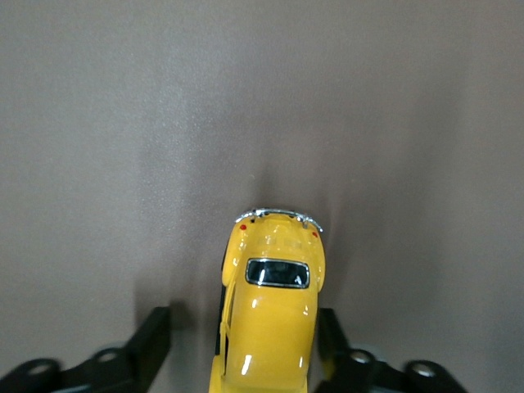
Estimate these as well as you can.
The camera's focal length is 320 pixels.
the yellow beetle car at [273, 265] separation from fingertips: 54 mm
